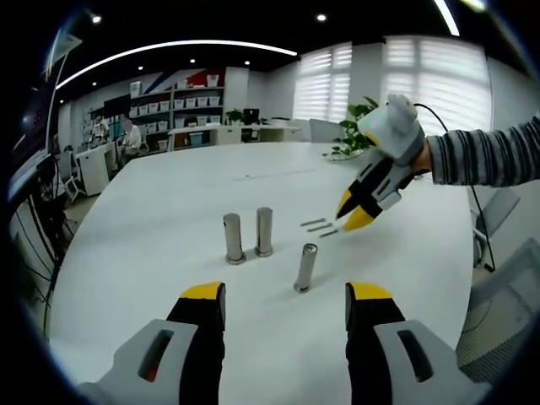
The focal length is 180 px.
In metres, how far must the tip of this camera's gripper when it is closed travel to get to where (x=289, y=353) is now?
0.072

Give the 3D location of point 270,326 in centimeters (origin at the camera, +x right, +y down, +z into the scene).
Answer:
(-1.1, 11.5, 14.5)

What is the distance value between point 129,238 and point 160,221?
72 mm

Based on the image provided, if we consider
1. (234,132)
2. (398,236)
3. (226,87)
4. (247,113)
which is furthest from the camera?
(226,87)

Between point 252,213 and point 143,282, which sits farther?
point 252,213

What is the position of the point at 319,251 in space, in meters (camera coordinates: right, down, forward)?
(0.055, 0.065, 0.249)

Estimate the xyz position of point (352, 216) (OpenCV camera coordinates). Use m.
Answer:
(0.103, 0.014, 0.247)

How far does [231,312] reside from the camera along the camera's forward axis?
0.154m

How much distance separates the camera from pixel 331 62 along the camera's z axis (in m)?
2.737

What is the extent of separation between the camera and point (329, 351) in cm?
12.1

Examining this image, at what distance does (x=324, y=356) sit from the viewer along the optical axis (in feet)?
0.382

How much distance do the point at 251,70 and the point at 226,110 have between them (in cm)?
163.7

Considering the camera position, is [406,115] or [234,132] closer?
[406,115]

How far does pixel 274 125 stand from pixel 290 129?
52.1 centimetres

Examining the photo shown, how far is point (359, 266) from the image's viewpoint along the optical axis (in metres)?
0.225

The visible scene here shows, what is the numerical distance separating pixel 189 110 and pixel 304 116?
309.7cm

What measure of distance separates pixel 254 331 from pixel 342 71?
3886mm

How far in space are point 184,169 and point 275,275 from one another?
52.4 centimetres

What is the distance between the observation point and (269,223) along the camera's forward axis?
0.703 feet

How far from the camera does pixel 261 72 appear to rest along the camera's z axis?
177.57 inches

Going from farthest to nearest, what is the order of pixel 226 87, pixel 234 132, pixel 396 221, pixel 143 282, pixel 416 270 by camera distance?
1. pixel 226 87
2. pixel 234 132
3. pixel 396 221
4. pixel 416 270
5. pixel 143 282

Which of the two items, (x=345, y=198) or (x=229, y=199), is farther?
(x=229, y=199)

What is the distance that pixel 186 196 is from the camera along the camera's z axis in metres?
0.370

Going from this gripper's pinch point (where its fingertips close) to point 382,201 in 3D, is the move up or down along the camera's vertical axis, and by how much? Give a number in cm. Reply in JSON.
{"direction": "up", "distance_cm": 6.6}

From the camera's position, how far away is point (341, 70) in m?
2.605

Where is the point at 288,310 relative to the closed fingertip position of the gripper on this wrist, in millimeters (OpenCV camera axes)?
(3, 48, 48)

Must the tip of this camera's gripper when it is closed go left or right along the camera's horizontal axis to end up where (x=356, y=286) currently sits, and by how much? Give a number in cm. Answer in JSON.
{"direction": "right", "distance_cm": 4.2}
